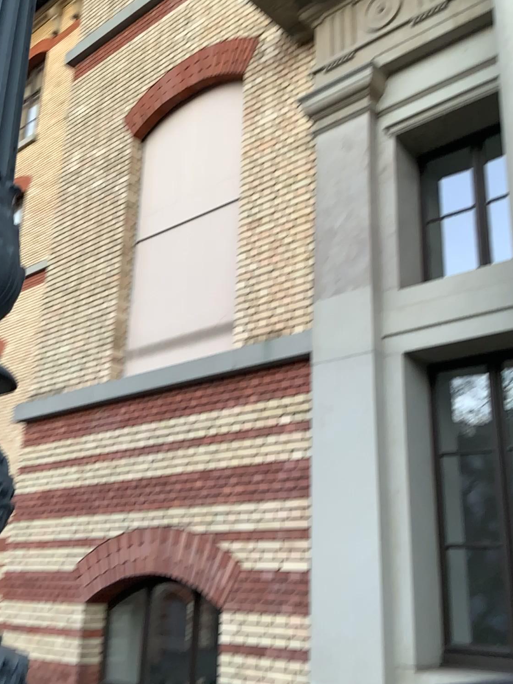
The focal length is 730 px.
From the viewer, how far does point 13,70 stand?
131 cm

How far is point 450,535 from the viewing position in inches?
186

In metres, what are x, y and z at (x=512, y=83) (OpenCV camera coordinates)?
(1.40, -1.41, 3.95)

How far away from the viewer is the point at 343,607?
4.61 metres

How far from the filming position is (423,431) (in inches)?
193

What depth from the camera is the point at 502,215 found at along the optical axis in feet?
15.7

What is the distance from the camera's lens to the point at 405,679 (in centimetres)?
430

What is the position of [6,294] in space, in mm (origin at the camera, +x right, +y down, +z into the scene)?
(-415, -80, 1221)

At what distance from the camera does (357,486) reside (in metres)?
4.80

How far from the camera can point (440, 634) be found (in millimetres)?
4581

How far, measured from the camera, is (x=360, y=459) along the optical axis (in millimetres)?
4861

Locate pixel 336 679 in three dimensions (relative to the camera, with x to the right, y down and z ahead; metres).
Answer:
(0.49, 2.05, 4.50)
